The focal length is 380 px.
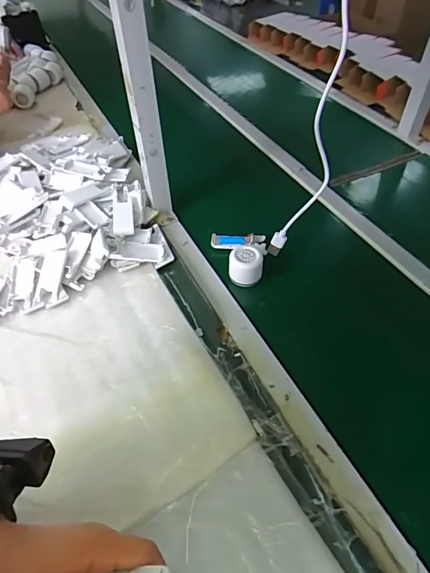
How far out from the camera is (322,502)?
0.454 meters

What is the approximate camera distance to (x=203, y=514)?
0.451m

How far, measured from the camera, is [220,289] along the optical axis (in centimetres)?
67.3

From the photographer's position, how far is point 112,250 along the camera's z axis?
69.5 cm

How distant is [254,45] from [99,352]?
1457 millimetres

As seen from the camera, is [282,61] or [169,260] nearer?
[169,260]

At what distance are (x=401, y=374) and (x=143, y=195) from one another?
1.934 ft

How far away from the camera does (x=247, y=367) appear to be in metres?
0.575

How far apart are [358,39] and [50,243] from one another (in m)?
1.353

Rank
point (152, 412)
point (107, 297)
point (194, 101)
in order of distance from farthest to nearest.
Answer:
point (194, 101) → point (107, 297) → point (152, 412)

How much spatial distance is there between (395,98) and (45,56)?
1.079 metres

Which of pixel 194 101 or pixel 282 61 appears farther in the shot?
pixel 282 61

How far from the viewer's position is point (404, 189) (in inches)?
40.52

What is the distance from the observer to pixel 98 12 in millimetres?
2000

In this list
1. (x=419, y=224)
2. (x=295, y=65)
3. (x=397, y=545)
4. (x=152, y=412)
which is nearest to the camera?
(x=397, y=545)

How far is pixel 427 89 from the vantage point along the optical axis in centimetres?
97.7

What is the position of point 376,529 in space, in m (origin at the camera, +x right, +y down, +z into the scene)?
(0.183, 0.276, 0.434)

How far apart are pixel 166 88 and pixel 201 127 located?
278 millimetres

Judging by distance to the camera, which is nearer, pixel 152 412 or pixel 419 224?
pixel 152 412

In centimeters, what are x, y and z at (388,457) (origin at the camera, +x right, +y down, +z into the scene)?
(26.9, 26.6, 59.5)

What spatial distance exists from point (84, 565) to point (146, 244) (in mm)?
541

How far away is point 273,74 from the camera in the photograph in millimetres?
1410

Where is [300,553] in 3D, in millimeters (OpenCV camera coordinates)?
(94, 295, 422)
